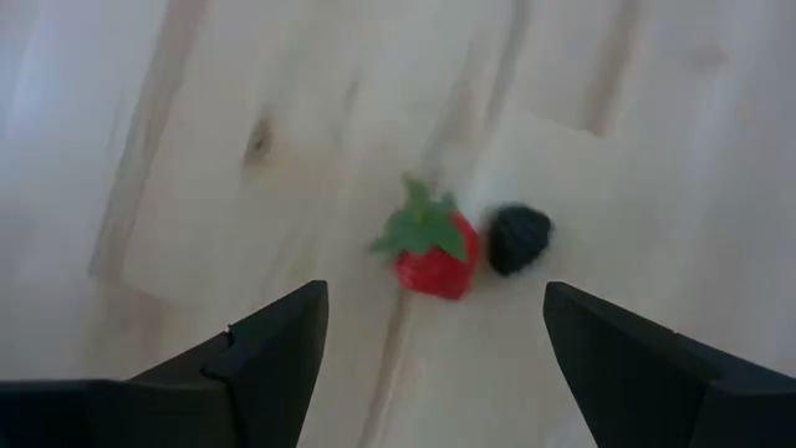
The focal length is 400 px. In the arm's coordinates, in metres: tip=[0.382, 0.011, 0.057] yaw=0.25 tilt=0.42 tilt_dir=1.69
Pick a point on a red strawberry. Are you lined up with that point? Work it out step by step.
Red strawberry: at (432, 253)
Where the gripper would land: (425, 288)
Gap right in the image ~ 0.002 m
Gap up in the image ~ 0.013 m
Image right, in the arm's axes = (cos(yaw), sin(yaw)) = (cos(0.25), sin(0.25)) = (0.969, 0.247)
Image up, in the arm's axes = (-sin(yaw), cos(yaw)) = (-0.247, 0.969)
Move = gap right * image right + gap up * image up = 0.002 * (0.969, 0.247) + 0.013 * (-0.247, 0.969) = (-0.001, 0.013) m
Target = tip + move = (0.382, 0.011) + (-0.001, 0.013) = (0.381, 0.024) m
Length of the move = sqrt((-0.001)**2 + 0.013**2) = 0.013 m
Lined up (within 0.02 m)? 0.013 < 0.02, so yes
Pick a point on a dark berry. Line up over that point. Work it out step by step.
Dark berry: at (519, 240)
Where the gripper would land: (425, 288)
Gap right in the image ~ 0.034 m
Gap up in the image ~ 0.017 m
Image right, in the arm's axes = (cos(yaw), sin(yaw)) = (cos(0.25), sin(0.25)) = (0.969, 0.247)
Image up, in the arm's axes = (-sin(yaw), cos(yaw)) = (-0.247, 0.969)
Move = gap right * image right + gap up * image up = 0.034 * (0.969, 0.247) + 0.017 * (-0.247, 0.969) = (0.029, 0.025) m
Target = tip + move = (0.382, 0.011) + (0.029, 0.025) = (0.411, 0.036) m
Length of the move = sqrt(0.029**2 + 0.025**2) = 0.038 m
Lined up to begin with (within 0.02 m)? 0.038 >= 0.02, so no
